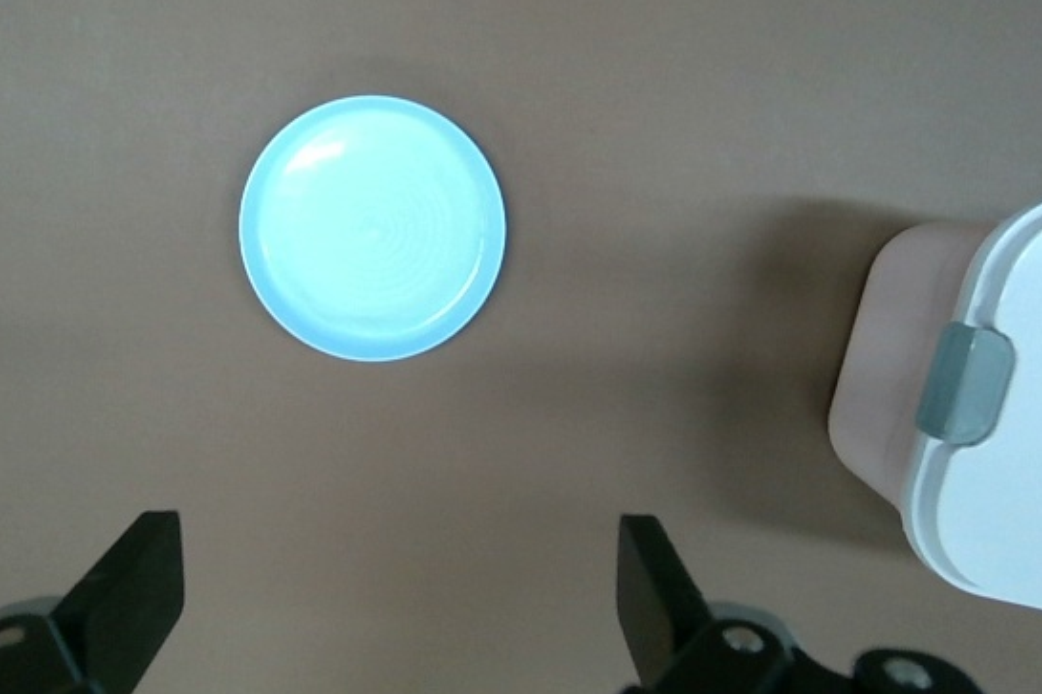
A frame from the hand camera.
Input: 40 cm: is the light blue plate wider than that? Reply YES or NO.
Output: NO
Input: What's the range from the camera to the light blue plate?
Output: 53.2 cm
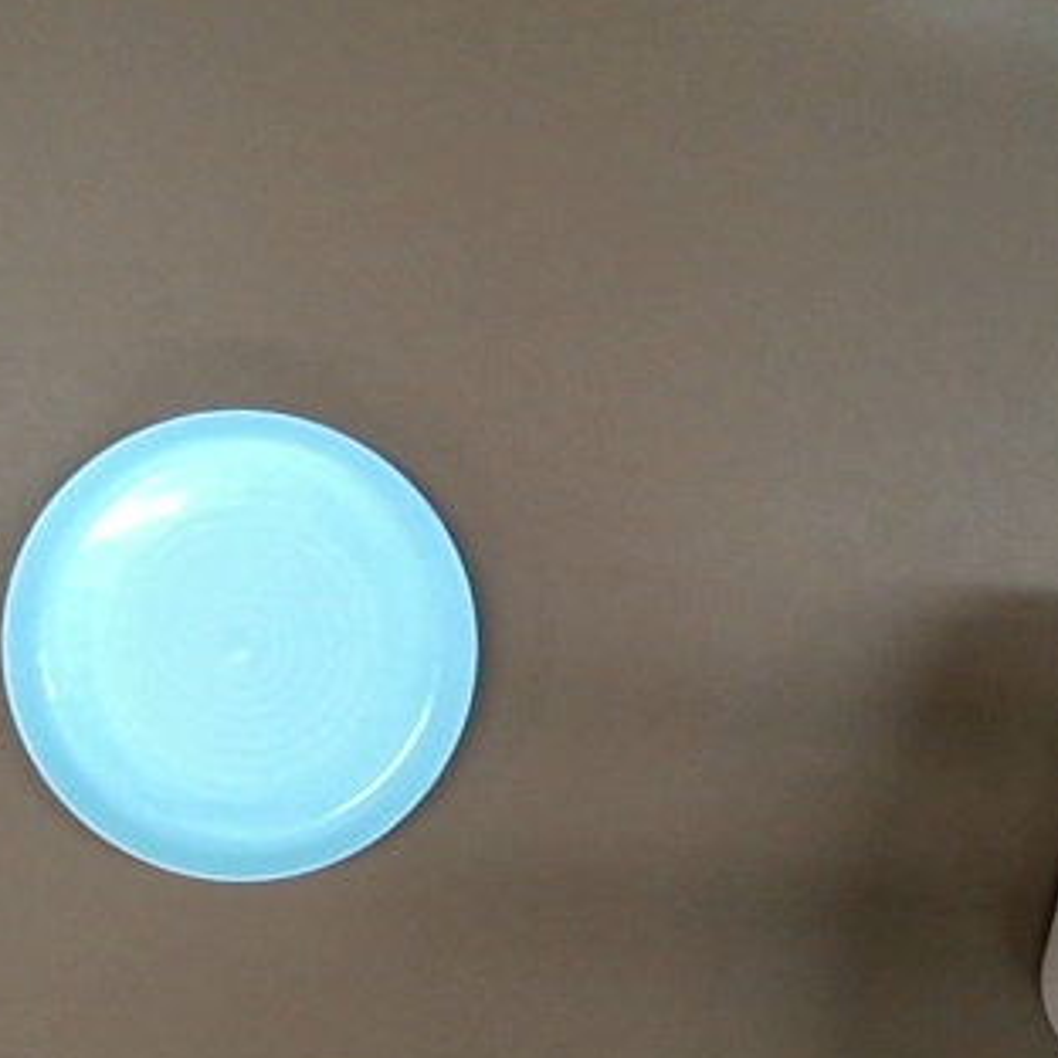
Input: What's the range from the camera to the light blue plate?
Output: 53.1 cm
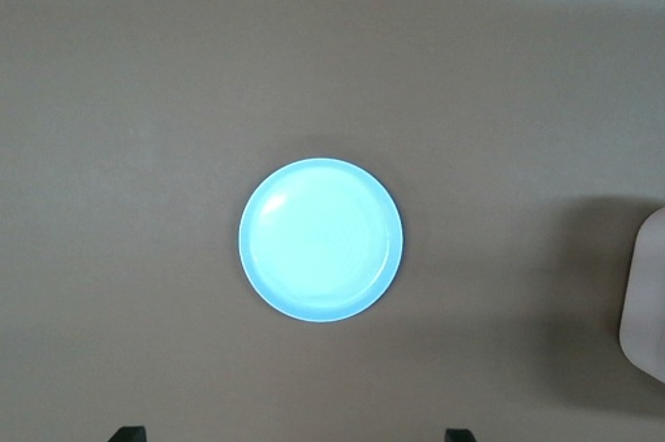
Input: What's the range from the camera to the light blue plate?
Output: 58.5 cm
